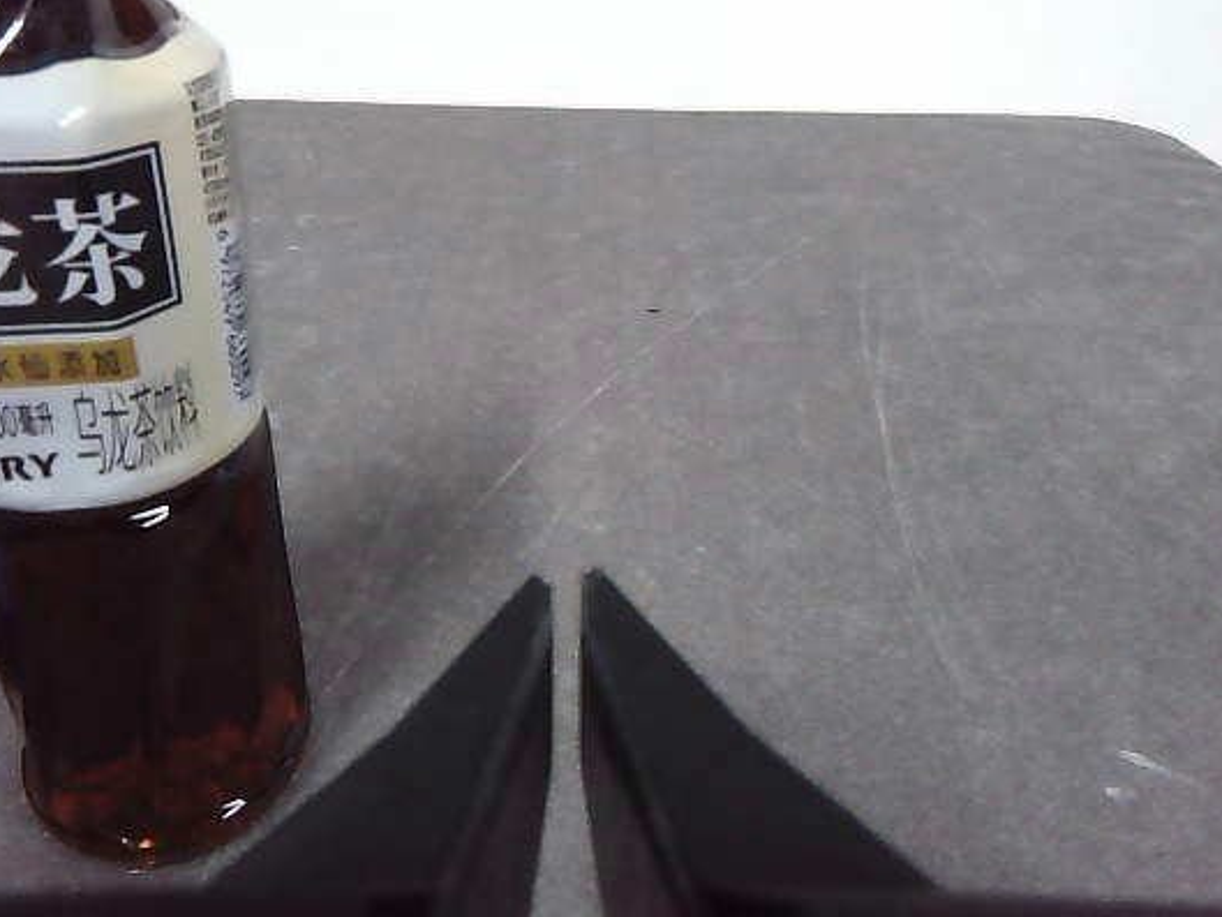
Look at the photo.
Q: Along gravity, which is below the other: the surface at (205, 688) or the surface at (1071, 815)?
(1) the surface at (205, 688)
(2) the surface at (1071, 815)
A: 2
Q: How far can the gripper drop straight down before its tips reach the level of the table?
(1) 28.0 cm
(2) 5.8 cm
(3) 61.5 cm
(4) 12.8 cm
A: 4
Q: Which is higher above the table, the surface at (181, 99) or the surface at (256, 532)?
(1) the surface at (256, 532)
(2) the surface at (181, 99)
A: 2
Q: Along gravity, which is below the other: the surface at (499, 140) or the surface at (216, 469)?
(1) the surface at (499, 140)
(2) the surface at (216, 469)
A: 1
